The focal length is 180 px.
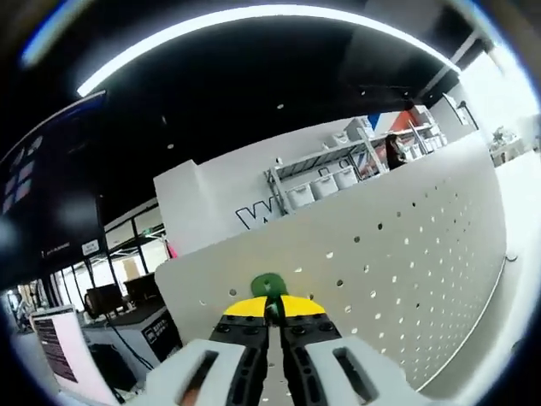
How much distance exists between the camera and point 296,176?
2821mm

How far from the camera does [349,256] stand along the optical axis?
4.90 inches

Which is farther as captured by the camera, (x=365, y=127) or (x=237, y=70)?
(x=365, y=127)

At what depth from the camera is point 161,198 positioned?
2.495m

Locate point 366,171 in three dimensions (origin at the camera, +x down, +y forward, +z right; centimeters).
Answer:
(-51.7, 257.1, 152.4)

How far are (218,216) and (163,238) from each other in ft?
2.979

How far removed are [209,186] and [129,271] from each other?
275.5cm

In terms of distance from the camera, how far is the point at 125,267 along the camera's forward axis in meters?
2.881

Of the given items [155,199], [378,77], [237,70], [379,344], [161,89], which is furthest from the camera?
[155,199]

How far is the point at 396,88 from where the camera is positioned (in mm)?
2525

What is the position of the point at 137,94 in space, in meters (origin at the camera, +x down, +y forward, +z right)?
(-1.209, 1.296, -1.451)

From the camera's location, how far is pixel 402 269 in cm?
12.3

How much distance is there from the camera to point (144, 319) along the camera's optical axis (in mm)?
1145

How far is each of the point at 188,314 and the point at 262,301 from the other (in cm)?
6.9

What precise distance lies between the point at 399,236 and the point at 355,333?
3.70 inches

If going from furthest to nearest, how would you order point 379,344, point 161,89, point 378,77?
point 378,77 → point 161,89 → point 379,344

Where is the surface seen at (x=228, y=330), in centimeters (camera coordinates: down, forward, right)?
(5.5, 6.3, -1.8)

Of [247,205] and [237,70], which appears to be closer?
[237,70]

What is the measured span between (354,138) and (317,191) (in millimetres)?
1150

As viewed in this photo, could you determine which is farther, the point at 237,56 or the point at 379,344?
the point at 237,56

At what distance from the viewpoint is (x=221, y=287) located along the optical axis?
0.388 ft

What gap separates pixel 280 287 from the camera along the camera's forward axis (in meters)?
0.117

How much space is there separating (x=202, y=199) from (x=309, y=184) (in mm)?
1530
